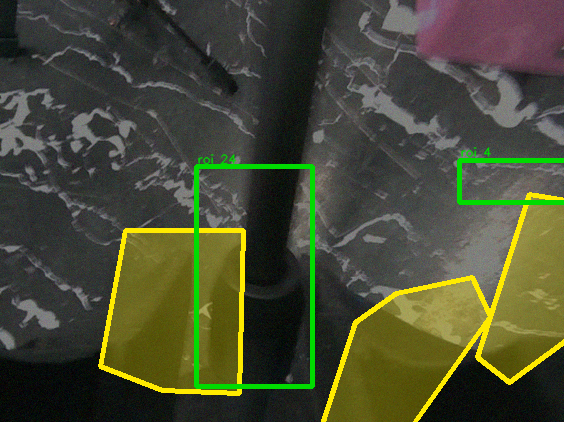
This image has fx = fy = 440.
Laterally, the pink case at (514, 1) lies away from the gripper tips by 11.6 centimeters to the right.
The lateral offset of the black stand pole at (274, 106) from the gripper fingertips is 0.7 centimeters to the right.
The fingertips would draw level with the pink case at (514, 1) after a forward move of 10.6 centimeters.
